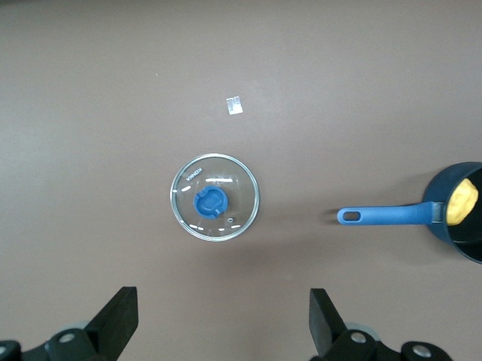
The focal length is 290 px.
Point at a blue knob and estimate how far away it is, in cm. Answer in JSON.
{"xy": [212, 199], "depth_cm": 54.0}
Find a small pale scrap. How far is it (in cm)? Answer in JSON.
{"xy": [235, 108], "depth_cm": 55.1}
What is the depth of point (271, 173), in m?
0.563
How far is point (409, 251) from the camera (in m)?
0.563
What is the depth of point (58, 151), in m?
0.586
